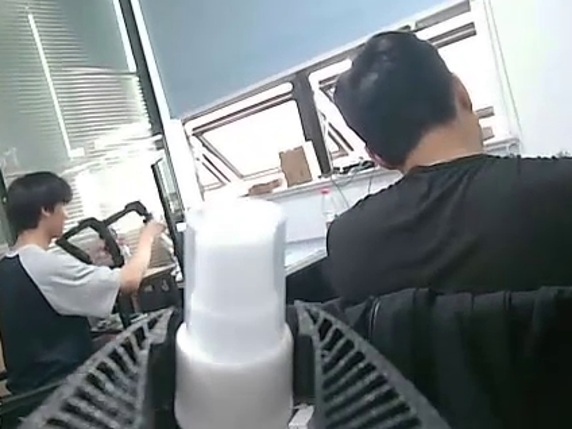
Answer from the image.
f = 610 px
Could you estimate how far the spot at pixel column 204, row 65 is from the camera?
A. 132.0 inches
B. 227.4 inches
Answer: A
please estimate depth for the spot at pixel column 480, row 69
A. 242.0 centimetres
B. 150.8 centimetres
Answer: A
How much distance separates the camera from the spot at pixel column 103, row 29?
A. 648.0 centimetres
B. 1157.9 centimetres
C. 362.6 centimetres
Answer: C
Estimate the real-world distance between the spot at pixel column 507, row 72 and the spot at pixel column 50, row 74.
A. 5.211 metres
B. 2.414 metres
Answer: B
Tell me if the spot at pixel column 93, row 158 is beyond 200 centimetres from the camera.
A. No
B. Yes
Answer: B
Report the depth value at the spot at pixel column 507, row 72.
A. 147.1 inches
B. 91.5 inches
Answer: B
